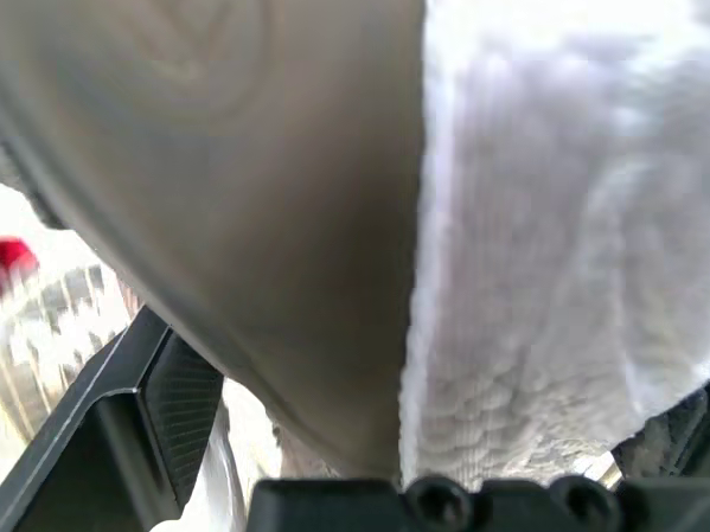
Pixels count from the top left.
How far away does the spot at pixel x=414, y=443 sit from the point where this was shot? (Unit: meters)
0.071 m.
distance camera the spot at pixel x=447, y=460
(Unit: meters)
0.071 m.
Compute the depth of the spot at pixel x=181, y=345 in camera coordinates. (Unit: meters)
0.071 m.
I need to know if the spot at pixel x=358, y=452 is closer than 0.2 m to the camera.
Yep.
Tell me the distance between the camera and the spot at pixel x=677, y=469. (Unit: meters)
0.065 m.
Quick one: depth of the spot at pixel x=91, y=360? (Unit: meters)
0.066 m.
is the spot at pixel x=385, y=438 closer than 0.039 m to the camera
Nope.
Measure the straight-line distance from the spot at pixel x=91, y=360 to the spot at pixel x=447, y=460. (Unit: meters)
0.056 m.
